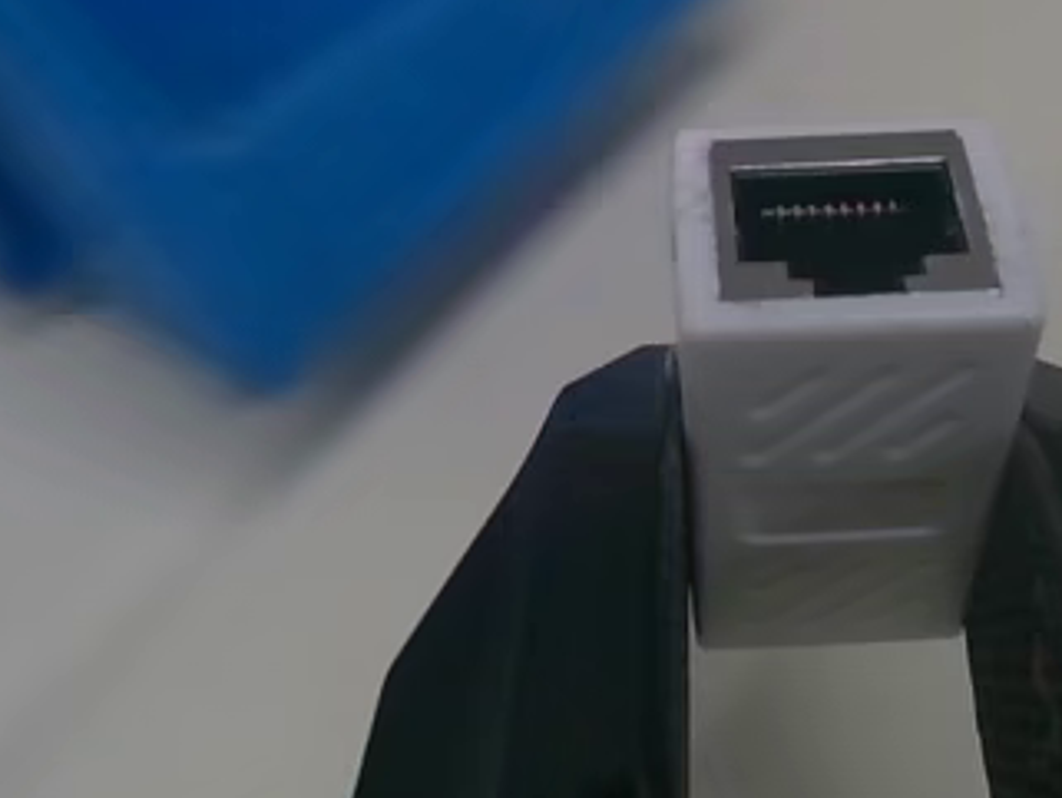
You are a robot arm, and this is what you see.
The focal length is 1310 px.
| the small white plastic coupler block at (848, 395) range from camera | 7.8 cm |
| the small white plastic coupler block at (848, 395) real width | 2.0 cm |
